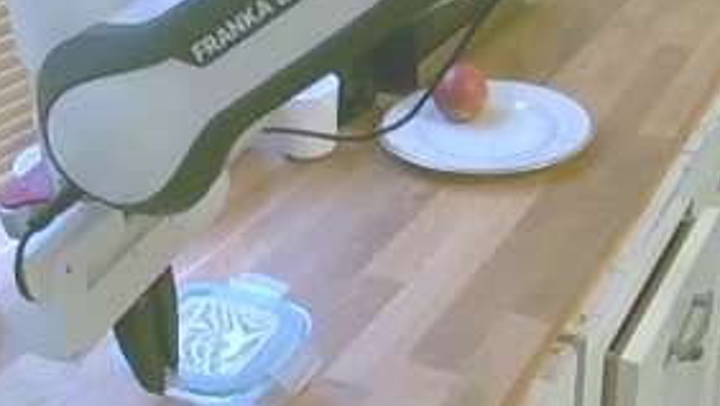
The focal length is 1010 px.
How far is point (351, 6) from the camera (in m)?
0.421
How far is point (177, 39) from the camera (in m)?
0.445
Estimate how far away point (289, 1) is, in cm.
42.4
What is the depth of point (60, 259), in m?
0.580
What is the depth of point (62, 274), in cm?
58.3
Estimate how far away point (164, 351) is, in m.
0.718
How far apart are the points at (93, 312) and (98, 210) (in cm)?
6.3
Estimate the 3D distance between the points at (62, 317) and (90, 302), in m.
0.026
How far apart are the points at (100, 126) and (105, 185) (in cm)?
3.2
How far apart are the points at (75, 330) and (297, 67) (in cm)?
26.0
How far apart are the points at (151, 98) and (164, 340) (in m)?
0.310
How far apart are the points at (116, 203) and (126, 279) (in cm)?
17.0
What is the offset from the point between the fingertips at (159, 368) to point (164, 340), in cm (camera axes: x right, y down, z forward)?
0.7, -2.4, -1.7
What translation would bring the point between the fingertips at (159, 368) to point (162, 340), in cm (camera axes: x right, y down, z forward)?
0.6, -2.5, -2.3
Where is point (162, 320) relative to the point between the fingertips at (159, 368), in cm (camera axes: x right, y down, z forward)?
0.7, -4.0, -2.7
